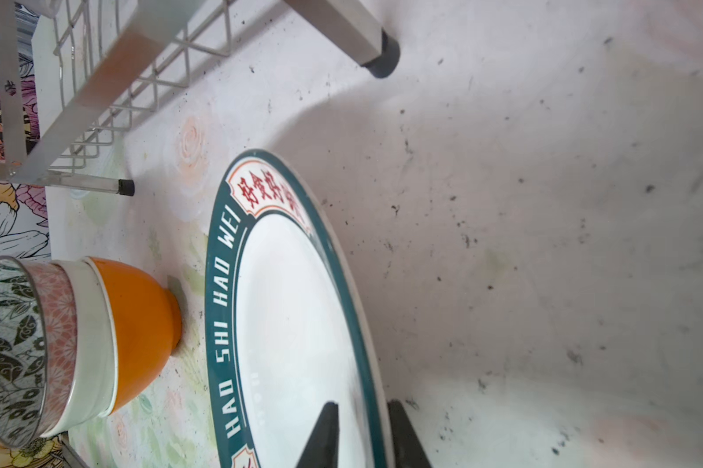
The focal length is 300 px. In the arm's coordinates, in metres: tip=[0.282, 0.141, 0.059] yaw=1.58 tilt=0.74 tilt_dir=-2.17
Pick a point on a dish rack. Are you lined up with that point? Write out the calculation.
Dish rack: at (132, 21)
Where the gripper would land, going straight down: (421, 361)
Gap right in the picture: about -0.056 m
Gap up in the picture: about 0.116 m
Picture right, in the arm's axes = (cos(yaw), sin(yaw)) = (cos(1.58), sin(1.58)) = (-0.009, 1.000)
Picture up, in the arm's axes = (-sin(yaw), cos(yaw)) = (-1.000, -0.009)
Move = gap right * picture right + gap up * picture up = -0.056 * (-0.009, 1.000) + 0.116 * (-1.000, -0.009) = (-0.115, -0.057) m
New position = tip + move = (0.282, 0.141) + (-0.115, -0.057) = (0.167, 0.084) m
Length of the move = sqrt((-0.115)^2 + (-0.057)^2) = 0.128 m
Lined up (within 0.02 m)? 0.128 >= 0.02, so no
